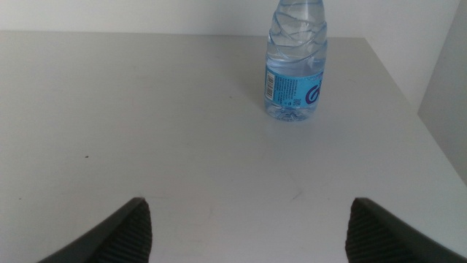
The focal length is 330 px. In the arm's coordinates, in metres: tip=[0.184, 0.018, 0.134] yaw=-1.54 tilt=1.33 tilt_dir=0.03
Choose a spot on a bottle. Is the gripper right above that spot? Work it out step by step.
Bottle: pixel (297, 42)
Where the gripper would land: below the image
Error right in the image ~ 0.059 m
Error up in the image ~ 0.245 m
Image right, in the arm's axes = (cos(yaw), sin(yaw)) = (cos(-1.54), sin(-1.54)) = (0.031, -1.000)
Image up, in the arm's axes = (-sin(yaw), cos(yaw)) = (1.000, 0.031)
Move = error right * image right + error up * image up = 0.059 * (0.031, -1.000) + 0.245 * (1.000, 0.031) = (0.247, -0.051) m
New position = tip + move = (0.184, 0.018) + (0.247, -0.051) = (0.431, -0.033) m
Distance to move = sqrt(0.247**2 + (-0.051)**2) = 0.252 m
Lined up (within 0.02 m)? 0.252 >= 0.02, so no
